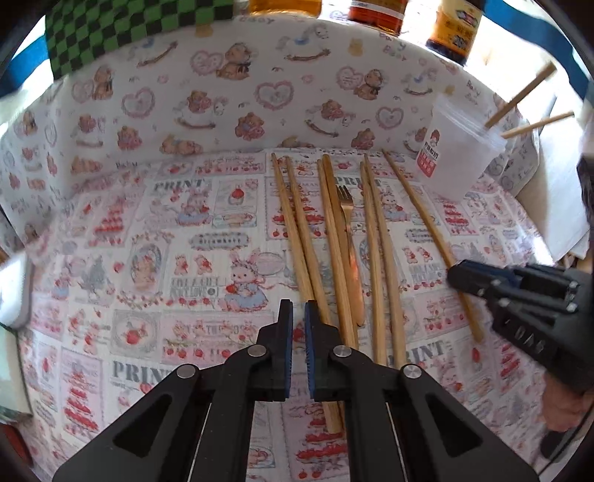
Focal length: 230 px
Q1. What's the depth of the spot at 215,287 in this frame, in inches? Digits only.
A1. 5.5

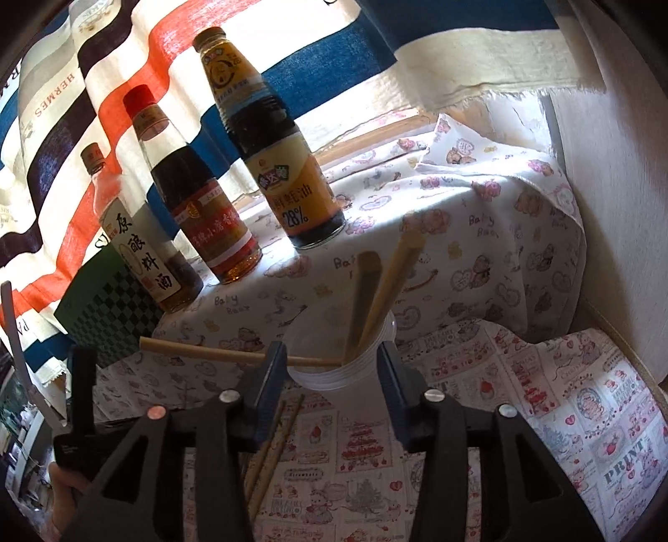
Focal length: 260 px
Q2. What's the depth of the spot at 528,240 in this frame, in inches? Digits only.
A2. 8.3

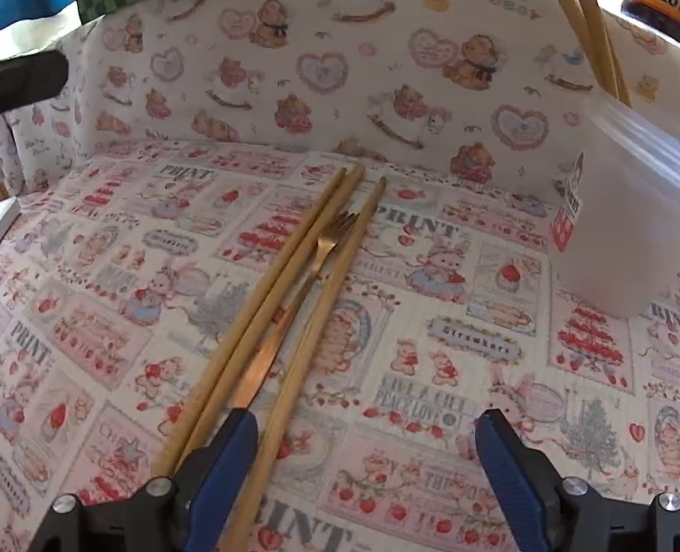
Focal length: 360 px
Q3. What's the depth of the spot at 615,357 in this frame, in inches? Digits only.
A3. 5.4

